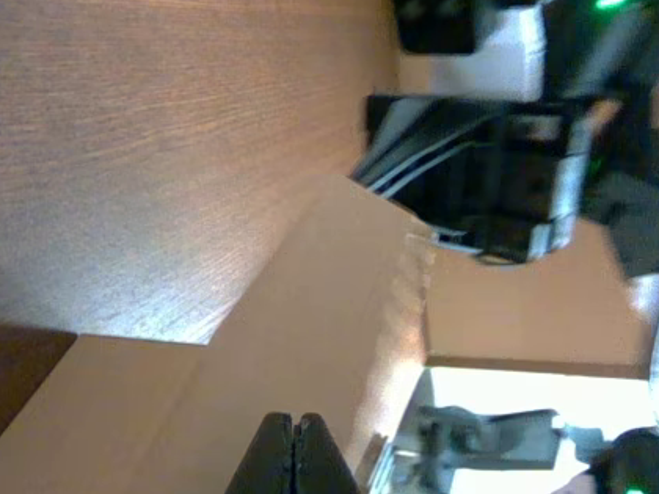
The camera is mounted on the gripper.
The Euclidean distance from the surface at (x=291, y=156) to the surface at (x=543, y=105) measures 35 cm.
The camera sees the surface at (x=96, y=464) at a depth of 21 cm.
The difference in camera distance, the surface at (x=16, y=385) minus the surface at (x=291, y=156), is -28 cm.
